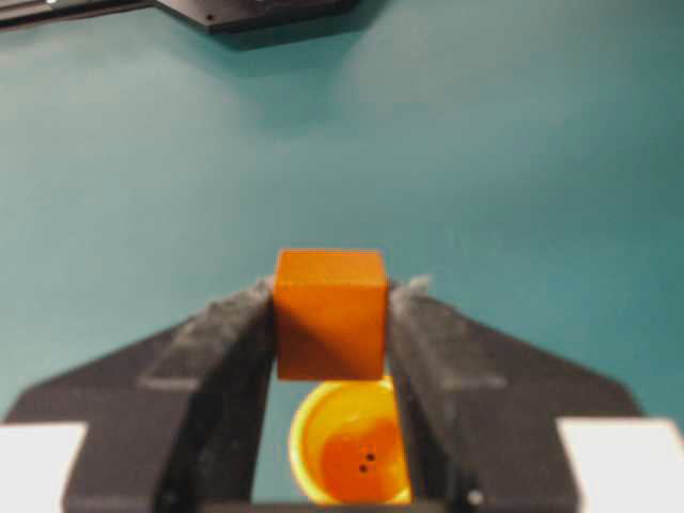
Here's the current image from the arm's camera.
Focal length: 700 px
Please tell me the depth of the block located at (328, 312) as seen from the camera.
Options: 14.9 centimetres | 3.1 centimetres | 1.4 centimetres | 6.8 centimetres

14.9 centimetres

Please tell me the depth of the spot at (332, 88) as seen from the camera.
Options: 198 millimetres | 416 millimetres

416 millimetres

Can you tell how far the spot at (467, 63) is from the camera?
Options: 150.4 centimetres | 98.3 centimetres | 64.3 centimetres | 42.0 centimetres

42.0 centimetres

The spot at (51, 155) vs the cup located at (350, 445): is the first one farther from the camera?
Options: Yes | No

Yes

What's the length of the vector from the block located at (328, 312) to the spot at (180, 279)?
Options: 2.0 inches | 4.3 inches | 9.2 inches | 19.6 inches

9.2 inches

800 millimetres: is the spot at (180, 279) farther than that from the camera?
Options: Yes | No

No

